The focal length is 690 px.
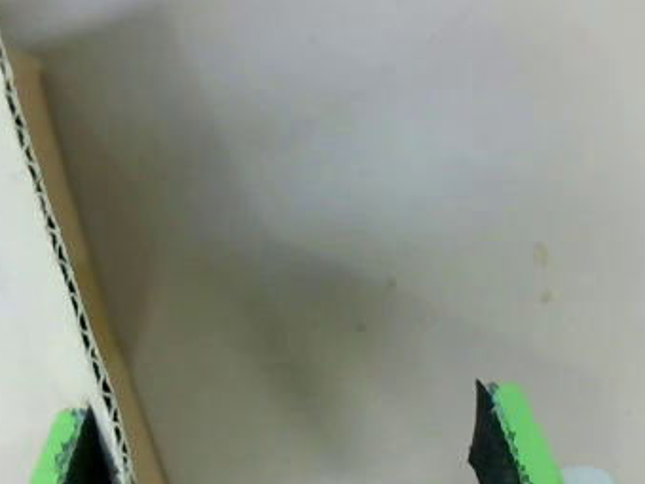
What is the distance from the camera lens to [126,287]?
32.8cm

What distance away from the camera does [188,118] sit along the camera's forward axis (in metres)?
0.320

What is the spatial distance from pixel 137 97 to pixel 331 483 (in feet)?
0.717

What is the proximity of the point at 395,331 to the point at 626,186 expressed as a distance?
14.4 centimetres

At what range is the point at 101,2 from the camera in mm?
311

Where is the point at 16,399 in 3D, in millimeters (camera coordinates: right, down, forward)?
(-156, 81, 322)

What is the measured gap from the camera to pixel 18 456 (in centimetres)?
32.5

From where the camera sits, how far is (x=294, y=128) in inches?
12.77

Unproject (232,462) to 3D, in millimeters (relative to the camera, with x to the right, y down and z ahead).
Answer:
(-45, 114, 342)

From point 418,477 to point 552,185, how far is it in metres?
0.166

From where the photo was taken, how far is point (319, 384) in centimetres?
34.0

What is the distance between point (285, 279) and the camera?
1.091 ft

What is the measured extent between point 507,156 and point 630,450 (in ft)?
0.601

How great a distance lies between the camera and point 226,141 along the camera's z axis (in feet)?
1.060

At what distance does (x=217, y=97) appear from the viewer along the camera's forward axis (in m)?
0.320

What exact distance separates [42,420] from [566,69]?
32.0 centimetres

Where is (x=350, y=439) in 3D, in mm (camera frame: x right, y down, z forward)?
(15, 101, 345)

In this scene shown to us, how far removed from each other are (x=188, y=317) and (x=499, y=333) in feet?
0.514
